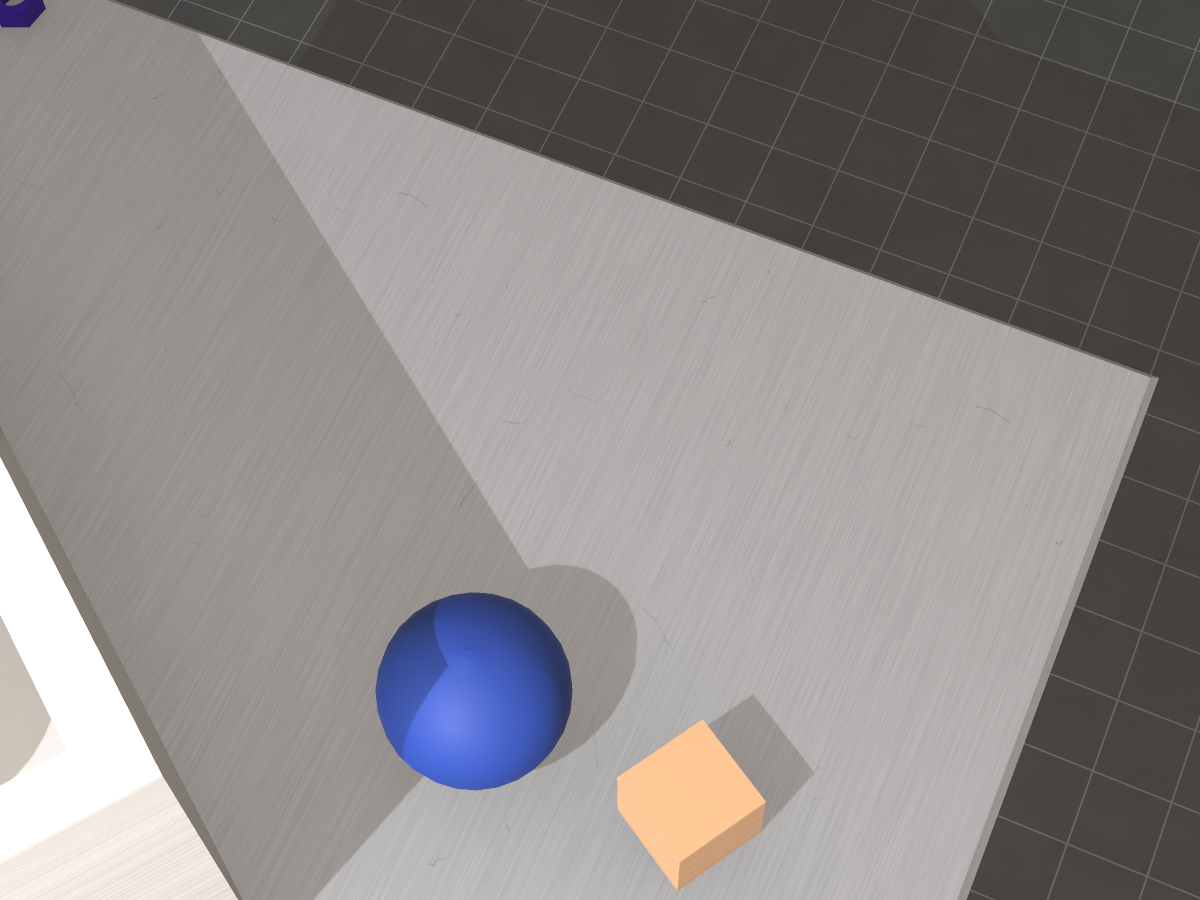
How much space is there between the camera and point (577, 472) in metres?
0.519

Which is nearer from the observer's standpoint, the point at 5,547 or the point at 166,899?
the point at 5,547

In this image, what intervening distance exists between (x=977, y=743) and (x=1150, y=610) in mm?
1051

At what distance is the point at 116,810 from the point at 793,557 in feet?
0.644

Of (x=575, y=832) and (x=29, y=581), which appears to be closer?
(x=29, y=581)

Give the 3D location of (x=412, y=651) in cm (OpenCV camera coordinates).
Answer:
(-4.0, 4.3, 45.7)

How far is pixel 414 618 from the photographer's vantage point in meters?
0.466

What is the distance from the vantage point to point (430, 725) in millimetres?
452

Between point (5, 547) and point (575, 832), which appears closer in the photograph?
point (5, 547)

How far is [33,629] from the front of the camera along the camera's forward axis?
373 millimetres

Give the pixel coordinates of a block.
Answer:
[690, 804]

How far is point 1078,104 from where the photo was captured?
1686 mm

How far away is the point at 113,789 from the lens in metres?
0.360

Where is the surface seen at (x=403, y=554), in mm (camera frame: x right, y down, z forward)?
(-46, 25, 510)

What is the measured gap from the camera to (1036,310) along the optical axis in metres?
1.603

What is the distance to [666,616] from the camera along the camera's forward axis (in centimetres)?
50.2

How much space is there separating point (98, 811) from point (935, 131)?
1395 mm
